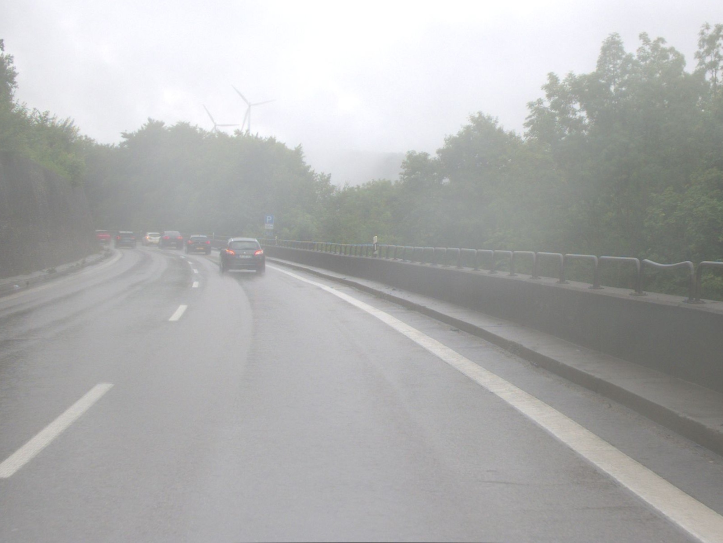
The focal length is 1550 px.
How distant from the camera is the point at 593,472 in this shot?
10335 mm

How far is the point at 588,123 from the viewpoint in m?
61.6

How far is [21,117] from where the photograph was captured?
172 ft

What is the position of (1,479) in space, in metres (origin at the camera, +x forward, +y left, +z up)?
(9.59, 2.23, -1.28)

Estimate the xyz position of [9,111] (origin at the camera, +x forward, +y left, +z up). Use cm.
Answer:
(5276, 1200, 542)

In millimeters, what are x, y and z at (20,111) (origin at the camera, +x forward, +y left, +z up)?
(53429, 11789, 5475)

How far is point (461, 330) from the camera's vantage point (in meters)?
25.4

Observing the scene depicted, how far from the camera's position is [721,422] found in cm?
1157

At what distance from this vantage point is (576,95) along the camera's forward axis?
62047 mm

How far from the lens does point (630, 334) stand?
17.3 m

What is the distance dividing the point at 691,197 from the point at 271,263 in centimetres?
1933

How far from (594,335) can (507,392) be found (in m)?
3.97

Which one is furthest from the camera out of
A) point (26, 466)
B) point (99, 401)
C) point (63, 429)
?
point (99, 401)

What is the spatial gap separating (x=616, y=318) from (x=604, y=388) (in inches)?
127

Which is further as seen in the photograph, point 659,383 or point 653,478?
point 659,383

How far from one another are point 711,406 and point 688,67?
47.2 metres

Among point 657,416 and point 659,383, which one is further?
point 659,383

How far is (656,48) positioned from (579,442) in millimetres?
52677

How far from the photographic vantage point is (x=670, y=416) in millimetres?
12456

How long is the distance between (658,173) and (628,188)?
11.3 feet

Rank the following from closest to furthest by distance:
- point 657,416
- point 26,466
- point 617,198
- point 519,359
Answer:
point 26,466 < point 657,416 < point 519,359 < point 617,198

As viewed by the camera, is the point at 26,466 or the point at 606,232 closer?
the point at 26,466

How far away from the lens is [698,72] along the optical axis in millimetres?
58791
